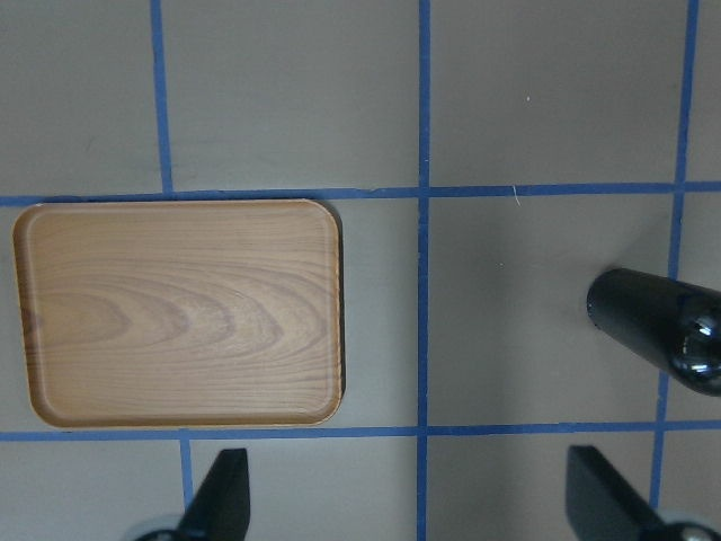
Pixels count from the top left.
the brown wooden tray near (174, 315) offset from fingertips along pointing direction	34.8 cm
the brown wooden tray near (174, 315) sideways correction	Left: 20.0 cm
